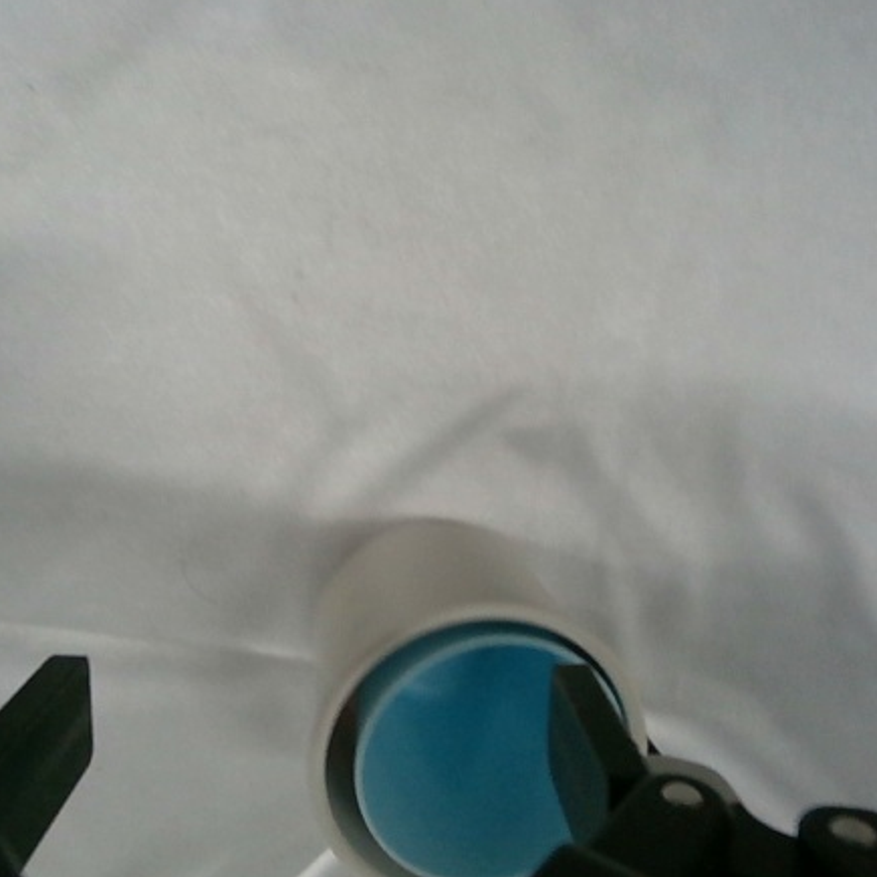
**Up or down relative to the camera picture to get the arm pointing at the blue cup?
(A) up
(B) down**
B

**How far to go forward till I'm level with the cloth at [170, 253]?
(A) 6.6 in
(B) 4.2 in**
B

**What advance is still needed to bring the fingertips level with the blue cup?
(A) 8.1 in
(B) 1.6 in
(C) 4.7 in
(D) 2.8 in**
B

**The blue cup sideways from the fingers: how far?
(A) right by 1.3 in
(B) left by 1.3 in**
A

